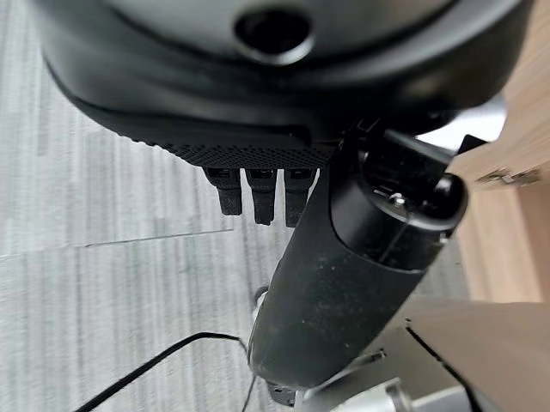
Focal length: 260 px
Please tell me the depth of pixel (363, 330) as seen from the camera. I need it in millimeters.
Pixel (363, 330) sits about 74 mm away.
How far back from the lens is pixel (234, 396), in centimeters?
Approximately 51 cm.
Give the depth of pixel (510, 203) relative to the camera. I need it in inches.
Pixel (510, 203) sits about 20 in away.
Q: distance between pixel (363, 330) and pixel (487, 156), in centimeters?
Just about 45 cm.
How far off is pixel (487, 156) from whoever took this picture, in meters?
0.40 m from the camera.
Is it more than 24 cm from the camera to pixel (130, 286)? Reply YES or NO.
YES
